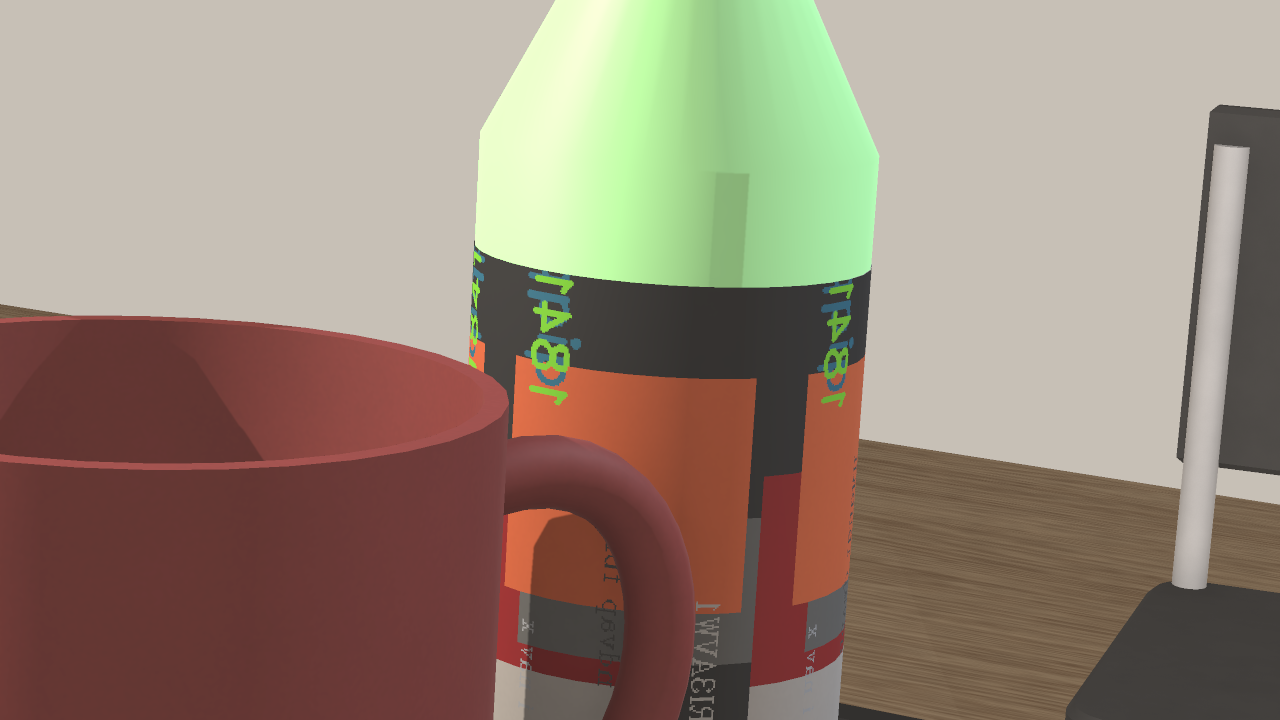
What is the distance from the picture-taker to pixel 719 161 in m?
0.392

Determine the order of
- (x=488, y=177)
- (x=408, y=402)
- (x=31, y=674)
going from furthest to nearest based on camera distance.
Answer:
1. (x=488, y=177)
2. (x=408, y=402)
3. (x=31, y=674)

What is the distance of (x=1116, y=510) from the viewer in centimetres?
451.6

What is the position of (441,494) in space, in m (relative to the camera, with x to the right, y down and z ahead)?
(-0.023, 0.016, 0.330)

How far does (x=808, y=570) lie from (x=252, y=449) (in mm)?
82

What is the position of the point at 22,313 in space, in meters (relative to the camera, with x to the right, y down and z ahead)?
(-1.212, -0.091, 5.598)

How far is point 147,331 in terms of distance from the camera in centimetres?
39.2

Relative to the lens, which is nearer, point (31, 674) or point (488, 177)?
point (31, 674)

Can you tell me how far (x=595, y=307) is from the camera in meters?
0.397

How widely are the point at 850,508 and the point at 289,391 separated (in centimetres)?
8.7

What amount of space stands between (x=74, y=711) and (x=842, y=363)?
139 mm

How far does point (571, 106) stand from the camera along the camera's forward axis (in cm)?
39.8

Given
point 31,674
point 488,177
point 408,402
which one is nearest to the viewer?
point 31,674

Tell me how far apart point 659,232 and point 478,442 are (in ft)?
0.216

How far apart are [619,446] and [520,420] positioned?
1.6cm

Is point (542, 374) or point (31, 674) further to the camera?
point (542, 374)

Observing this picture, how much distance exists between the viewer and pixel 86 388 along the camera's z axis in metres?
0.392

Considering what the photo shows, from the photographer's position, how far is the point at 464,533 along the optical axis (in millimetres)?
337

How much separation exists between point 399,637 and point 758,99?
106 millimetres

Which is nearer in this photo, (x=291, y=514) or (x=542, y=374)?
(x=291, y=514)

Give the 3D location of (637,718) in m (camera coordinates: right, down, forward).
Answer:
(0.000, 0.050, 0.394)

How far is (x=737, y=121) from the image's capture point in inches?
15.51

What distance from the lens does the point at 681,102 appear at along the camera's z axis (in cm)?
39.3
